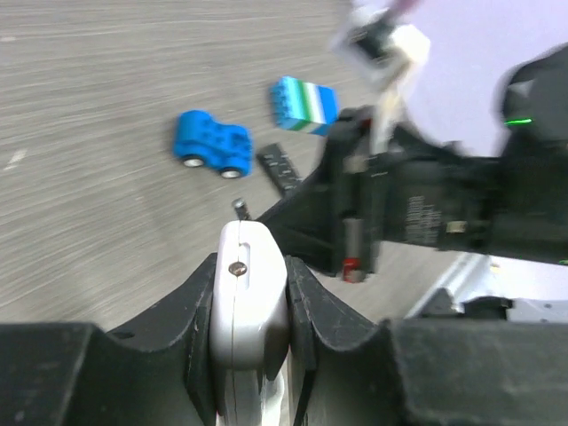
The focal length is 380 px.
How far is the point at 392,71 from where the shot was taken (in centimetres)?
19.4

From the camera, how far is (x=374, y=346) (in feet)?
0.132

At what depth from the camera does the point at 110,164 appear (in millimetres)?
375

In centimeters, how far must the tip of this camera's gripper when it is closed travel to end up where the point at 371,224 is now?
9.7

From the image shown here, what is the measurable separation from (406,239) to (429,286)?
1.546 ft

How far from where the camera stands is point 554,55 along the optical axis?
15.4 cm

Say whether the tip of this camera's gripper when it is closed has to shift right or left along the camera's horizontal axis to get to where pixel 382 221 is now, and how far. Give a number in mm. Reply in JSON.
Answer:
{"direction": "right", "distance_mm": 70}

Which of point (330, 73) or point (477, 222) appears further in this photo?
point (330, 73)

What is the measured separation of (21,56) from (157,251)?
22.9 centimetres

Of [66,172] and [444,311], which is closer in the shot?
[66,172]

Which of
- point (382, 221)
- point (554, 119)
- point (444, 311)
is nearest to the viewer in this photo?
point (554, 119)

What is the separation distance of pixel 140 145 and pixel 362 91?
1.455 ft

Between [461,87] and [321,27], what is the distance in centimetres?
27.9

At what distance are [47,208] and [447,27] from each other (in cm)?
70.8

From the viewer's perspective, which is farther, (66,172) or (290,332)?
(66,172)

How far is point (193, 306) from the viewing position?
89 mm

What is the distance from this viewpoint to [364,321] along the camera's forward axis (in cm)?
8.1

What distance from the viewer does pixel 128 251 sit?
36.3 cm

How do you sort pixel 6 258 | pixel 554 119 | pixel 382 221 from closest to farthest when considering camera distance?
pixel 554 119, pixel 382 221, pixel 6 258

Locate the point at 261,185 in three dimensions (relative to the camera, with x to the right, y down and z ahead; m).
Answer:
(-0.030, -0.036, 0.491)

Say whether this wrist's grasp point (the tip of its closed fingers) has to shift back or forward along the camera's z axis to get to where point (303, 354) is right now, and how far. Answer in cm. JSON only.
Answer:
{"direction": "back", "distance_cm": 7.3}

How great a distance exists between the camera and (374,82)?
200mm

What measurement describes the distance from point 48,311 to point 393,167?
294mm

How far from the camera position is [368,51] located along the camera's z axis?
0.192 m

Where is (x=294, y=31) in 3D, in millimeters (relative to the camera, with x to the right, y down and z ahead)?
(15, -295, 624)

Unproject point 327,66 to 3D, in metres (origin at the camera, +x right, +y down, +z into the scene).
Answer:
(0.072, -0.249, 0.655)

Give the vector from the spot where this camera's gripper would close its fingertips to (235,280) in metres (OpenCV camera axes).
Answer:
(0.000, -0.001, -0.046)
